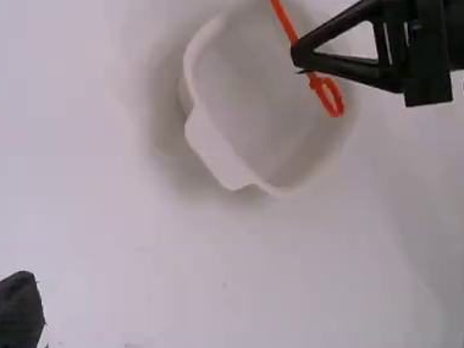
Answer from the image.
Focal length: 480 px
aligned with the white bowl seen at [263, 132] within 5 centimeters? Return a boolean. false
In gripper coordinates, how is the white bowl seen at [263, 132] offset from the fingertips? 0.8 centimeters left, 11.3 centimeters down, 28.9 centimeters forward
